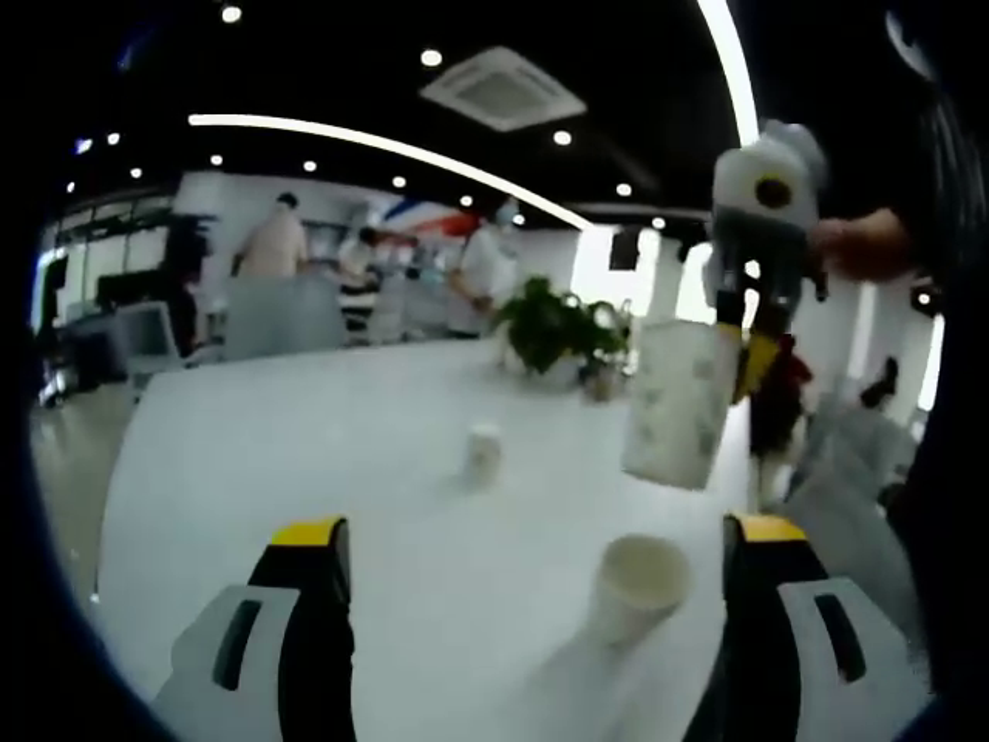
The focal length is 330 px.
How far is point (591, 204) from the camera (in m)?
4.830
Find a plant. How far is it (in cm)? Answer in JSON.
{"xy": [550, 325], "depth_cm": 80.3}
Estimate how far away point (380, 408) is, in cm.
62.3
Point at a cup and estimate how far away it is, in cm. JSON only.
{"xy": [643, 572], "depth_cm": 19.7}
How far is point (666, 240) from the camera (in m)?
4.709
